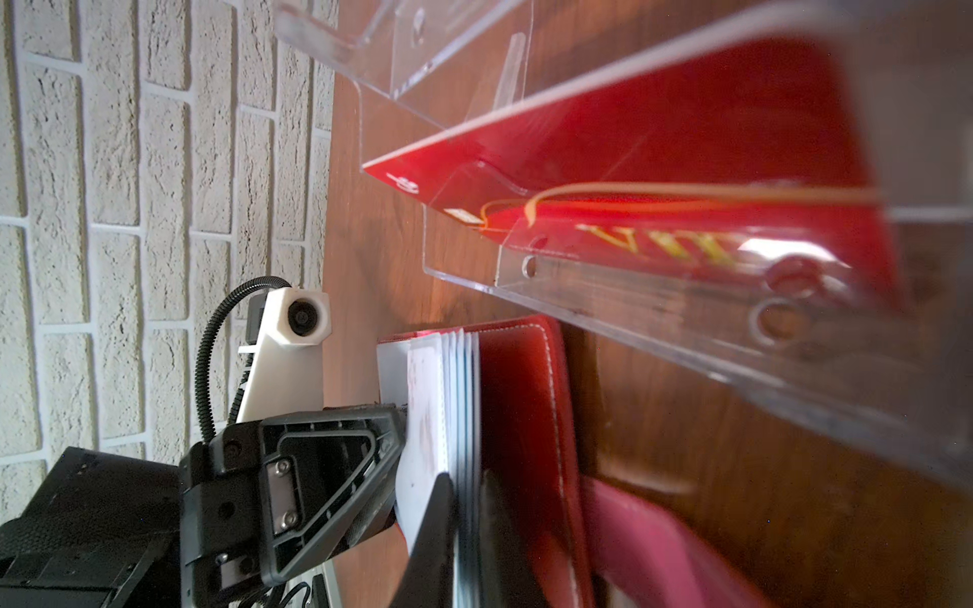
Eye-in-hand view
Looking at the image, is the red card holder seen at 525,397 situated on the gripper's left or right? Right
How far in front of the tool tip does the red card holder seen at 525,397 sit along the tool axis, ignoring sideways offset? 13 millimetres
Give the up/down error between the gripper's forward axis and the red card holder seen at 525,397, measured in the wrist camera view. Up by 20 millimetres
